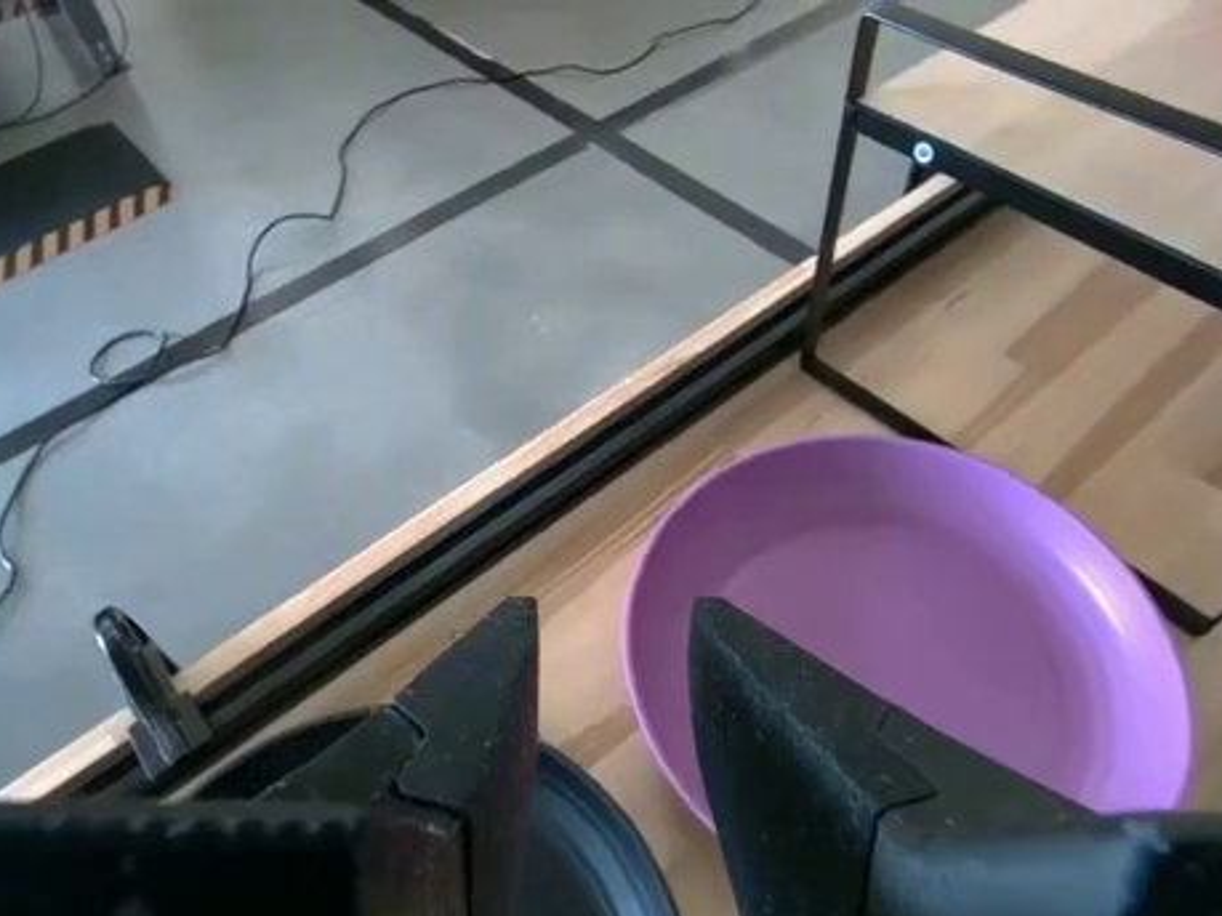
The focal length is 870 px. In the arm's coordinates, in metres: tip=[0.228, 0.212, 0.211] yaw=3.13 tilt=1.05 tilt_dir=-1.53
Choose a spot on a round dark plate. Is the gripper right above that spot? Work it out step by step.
Round dark plate: pixel (597, 909)
Where the gripper would land: below the picture
Error right in the picture ~ -0.014 m
Error up in the picture ~ 0.021 m
Picture right, in the arm's axes = (cos(yaw), sin(yaw)) = (cos(3.13), sin(3.13)) = (-1.000, 0.012)
Picture up, in the arm's axes = (-sin(yaw), cos(yaw)) = (-0.012, -1.000)
Move = error right * picture right + error up * picture up = -0.014 * (-1.000, 0.012) + 0.021 * (-0.012, -1.000) = (0.014, -0.021) m
Target = tip + move = (0.228, 0.212) + (0.014, -0.021) = (0.242, 0.191) m
Distance to move = sqrt(0.014**2 + (-0.021)**2) = 0.025 m
Lined up (within 0.02 m)? 0.025 >= 0.02, so no
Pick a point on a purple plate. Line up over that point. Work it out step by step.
Purple plate: pixel (874, 541)
Where the gripper would land: below the picture
Error right in the picture ~ 0.111 m
Error up in the picture ~ 0.165 m
Picture right, in the arm's axes = (cos(yaw), sin(yaw)) = (cos(3.13), sin(3.13)) = (-1.000, 0.012)
Picture up, in the arm's axes = (-sin(yaw), cos(yaw)) = (-0.012, -1.000)
Move = error right * picture right + error up * picture up = 0.111 * (-1.000, 0.012) + 0.165 * (-0.012, -1.000) = (-0.113, -0.164) m
Target = tip + move = (0.228, 0.212) + (-0.113, -0.164) = (0.115, 0.048) m
Distance to move = sqrt((-0.113)**2 + (-0.164)**2) = 0.199 m
Already lined up (within 0.02 m)? 0.199 >= 0.02, so no
